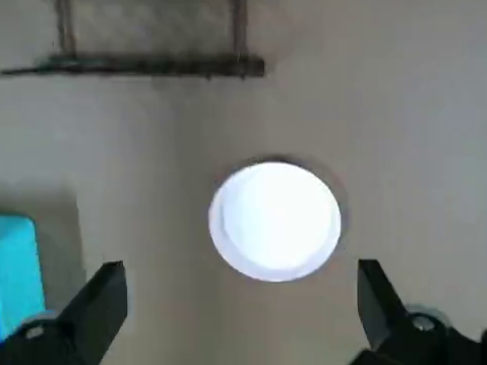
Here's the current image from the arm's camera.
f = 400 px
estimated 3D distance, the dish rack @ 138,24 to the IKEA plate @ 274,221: 334 millimetres
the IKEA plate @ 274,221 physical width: 192 millimetres
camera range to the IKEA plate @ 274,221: 579 millimetres
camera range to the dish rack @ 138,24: 525 millimetres
